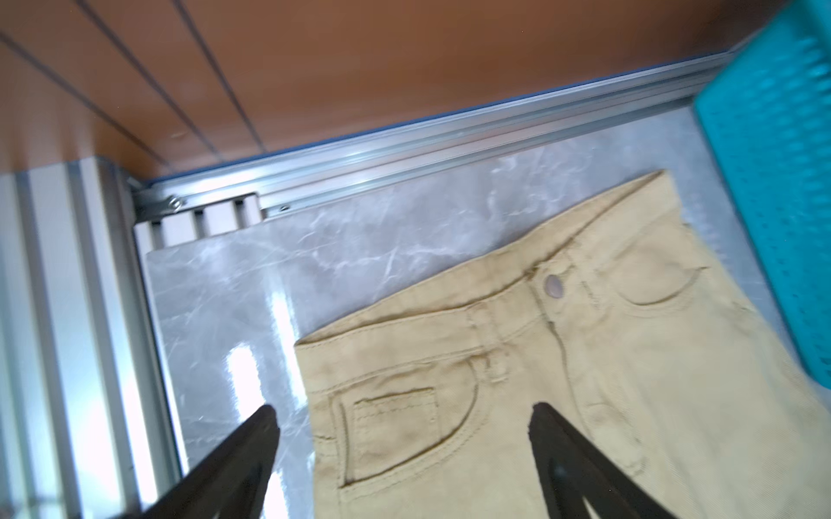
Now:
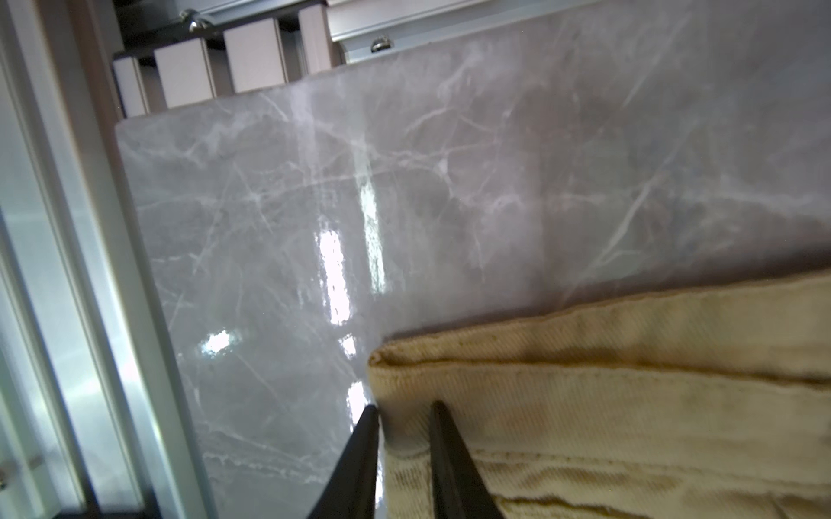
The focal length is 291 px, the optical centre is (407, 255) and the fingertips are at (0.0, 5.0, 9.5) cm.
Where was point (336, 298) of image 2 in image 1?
[270, 320]
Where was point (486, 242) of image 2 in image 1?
[337, 281]
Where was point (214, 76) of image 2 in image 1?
[197, 228]
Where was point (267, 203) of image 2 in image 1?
[232, 280]
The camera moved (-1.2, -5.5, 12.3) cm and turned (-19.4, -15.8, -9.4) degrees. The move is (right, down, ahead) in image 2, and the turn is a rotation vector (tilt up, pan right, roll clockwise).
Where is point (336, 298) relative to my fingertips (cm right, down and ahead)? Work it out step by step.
Match in image 1: (270, 320)
Lens distortion: small
Corrected for the turn = (270, 320) rotated by (19.4, 15.8, 9.4) degrees = (360, 204)
Parallax in y = 204 - 298 = -94 px
Pixels from centre = 204 - 255 = -51 px
Depth = (focal length · move down - pixels from centre · move ahead) / parallax = (291 · (-5.5) - (-51) · 12.3) / (-94) = (-1600.5 - (-627.3)) / (-94) = -973.2 / (-94) = 10.4 cm
Right of the camera = (x - centre x) · depth / focal length = (336 - 407) · 10.4 / 291 = -2.5 cm
Down from the camera = (y - centre y) · depth / focal length = (298 - 255) · 10.4 / 291 = 1.5 cm
From the fingertips = (right, down, depth) - fingertips = (-2.5, 1.5, 10.4) - (0.0, 5.0, 9.5) = (-2.5, -3.5, 0.9) cm
Would the fingertips close on that exact spot? no
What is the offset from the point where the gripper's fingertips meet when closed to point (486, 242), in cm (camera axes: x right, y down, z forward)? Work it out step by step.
Match in image 1: (337, 281)
Lens distortion: small
Corrected for the turn = (337, 281) rotated by (19.4, 15.8, 9.4) degrees = (423, 176)
Parallax in y = 176 - 242 = -66 px
Pixels from centre = 176 - 255 = -79 px
Depth = (focal length · move down - pixels from centre · move ahead) / parallax = (291 · (-5.5) - (-79) · 12.3) / (-66) = (-1600.5 - (-971.7)) / (-66) = -628.8 / (-66) = 9.5 cm
Right of the camera = (x - centre x) · depth / focal length = (486 - 407) · 9.5 / 291 = 2.6 cm
Down from the camera = (y - centre y) · depth / focal length = (242 - 255) · 9.5 / 291 = -0.4 cm
From the fingertips = (right, down, depth) - fingertips = (2.6, -0.4, 9.5) - (0.0, 5.0, 9.5) = (2.6, -5.4, 0.0) cm
Would the fingertips close on that exact spot? no
